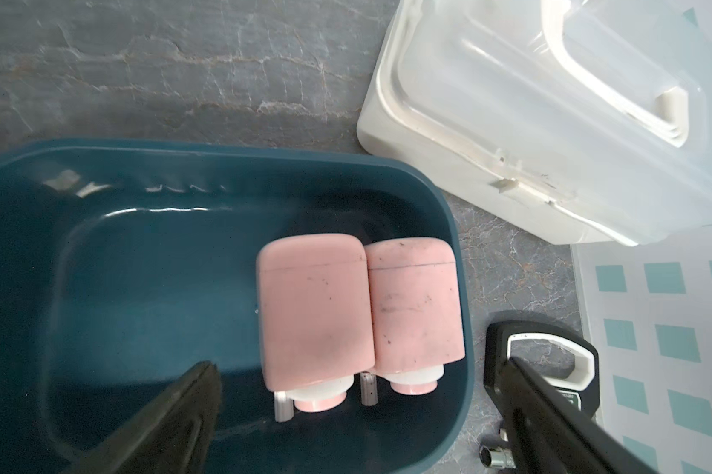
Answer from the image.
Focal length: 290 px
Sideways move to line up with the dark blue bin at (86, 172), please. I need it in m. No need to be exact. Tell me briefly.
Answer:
That's 0.13 m to the left.
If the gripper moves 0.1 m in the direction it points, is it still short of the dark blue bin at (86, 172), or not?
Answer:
no
